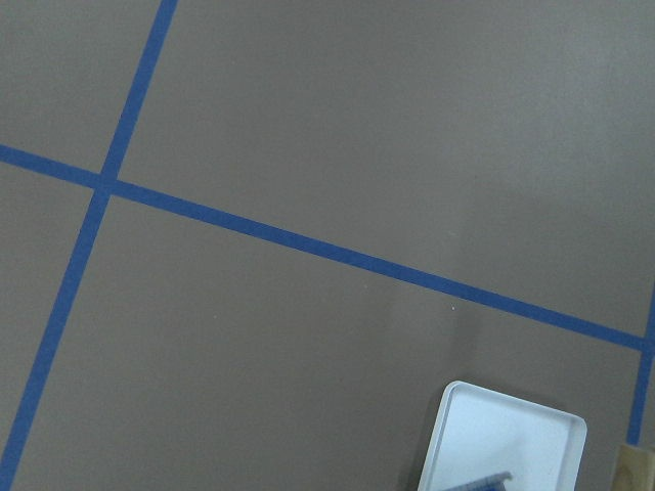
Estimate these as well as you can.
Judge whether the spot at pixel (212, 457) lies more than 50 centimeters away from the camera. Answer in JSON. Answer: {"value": false}
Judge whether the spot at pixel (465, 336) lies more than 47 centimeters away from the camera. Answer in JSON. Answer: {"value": false}
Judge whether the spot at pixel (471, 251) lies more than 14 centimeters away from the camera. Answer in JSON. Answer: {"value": true}
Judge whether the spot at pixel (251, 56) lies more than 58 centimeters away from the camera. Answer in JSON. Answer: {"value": false}
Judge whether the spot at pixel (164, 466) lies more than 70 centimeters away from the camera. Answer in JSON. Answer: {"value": false}
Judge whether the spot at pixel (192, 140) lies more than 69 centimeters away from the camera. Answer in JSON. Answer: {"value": false}
